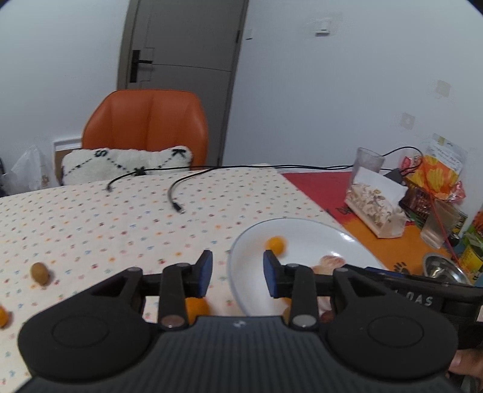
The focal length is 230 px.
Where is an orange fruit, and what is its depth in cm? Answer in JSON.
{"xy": [275, 243], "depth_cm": 28.6}
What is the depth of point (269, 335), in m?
0.054
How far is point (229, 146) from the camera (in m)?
1.787
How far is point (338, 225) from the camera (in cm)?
39.2
